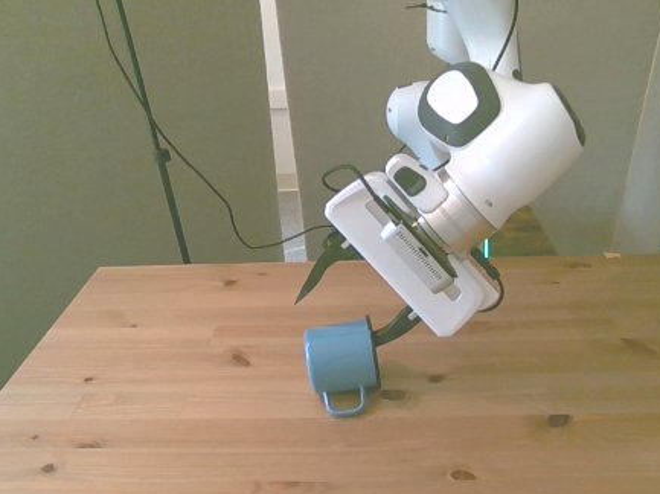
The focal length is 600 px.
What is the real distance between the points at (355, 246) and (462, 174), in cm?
13.5
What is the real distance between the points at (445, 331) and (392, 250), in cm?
10.7
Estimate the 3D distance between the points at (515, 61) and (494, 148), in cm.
22.6
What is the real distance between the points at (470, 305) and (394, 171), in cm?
16.5
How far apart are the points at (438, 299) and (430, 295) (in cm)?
1.0
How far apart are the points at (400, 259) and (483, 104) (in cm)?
17.6
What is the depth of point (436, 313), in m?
0.653
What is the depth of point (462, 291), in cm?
64.2
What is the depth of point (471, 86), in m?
0.596
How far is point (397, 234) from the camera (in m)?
0.635
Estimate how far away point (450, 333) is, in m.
0.658
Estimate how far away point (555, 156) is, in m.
0.567
